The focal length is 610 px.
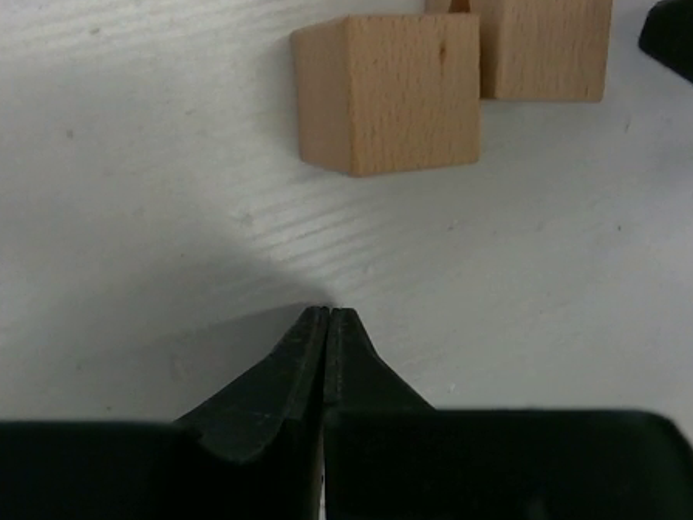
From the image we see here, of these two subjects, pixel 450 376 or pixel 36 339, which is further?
pixel 450 376

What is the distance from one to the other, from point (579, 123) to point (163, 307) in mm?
121

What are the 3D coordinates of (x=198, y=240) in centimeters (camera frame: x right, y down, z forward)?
(-3.3, -0.4, 13.4)

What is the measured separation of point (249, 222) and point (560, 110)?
91 mm

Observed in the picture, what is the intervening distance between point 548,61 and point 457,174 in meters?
0.038

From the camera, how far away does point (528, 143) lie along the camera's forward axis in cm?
16.1

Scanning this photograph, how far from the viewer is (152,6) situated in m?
0.120

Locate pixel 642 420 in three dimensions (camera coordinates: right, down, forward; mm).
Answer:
(17, 9, 35)

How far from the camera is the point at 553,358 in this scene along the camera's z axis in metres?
0.184

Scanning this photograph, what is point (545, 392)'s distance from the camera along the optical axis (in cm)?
18.5

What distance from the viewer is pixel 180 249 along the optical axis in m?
0.133

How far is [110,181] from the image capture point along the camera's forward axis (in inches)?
4.88

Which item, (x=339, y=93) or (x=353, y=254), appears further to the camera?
(x=353, y=254)

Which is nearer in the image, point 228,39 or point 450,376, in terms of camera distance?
point 228,39

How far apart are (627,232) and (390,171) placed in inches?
4.19

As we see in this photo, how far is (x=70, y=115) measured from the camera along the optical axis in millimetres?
118

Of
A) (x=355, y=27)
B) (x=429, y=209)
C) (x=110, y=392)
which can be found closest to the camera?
(x=355, y=27)

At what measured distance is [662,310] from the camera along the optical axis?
0.674ft

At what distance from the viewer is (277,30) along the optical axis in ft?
0.428

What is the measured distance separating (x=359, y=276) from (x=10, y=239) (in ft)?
0.253

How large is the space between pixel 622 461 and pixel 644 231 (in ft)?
0.587

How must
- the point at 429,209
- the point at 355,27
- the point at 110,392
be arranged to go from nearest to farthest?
the point at 355,27
the point at 110,392
the point at 429,209

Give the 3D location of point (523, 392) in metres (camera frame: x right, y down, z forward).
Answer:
(0.053, 0.040, 0.181)
